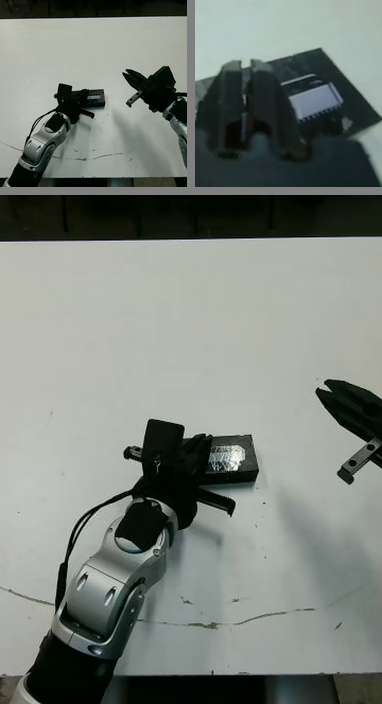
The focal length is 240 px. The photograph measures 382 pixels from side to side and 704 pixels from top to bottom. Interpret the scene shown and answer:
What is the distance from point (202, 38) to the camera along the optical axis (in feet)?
0.53

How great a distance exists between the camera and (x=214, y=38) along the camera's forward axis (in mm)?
164

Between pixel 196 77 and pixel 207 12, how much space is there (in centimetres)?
6.7

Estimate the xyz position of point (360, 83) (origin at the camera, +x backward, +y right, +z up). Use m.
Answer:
(-0.180, 0.049, 0.007)

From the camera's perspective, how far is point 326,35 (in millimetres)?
205

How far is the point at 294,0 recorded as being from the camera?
22.5 cm

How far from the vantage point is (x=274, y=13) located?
0.20 metres

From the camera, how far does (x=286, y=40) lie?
0.19 metres

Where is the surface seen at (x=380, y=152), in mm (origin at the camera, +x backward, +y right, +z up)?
(-148, 51, -33)

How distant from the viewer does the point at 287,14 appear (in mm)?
208

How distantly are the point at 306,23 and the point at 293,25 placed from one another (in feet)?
0.04

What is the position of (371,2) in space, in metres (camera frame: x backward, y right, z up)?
(-0.261, 0.083, 0.092)

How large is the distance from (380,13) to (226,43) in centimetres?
16.4

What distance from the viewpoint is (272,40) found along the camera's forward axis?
18.1 centimetres

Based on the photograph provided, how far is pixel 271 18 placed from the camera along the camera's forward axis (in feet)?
0.65
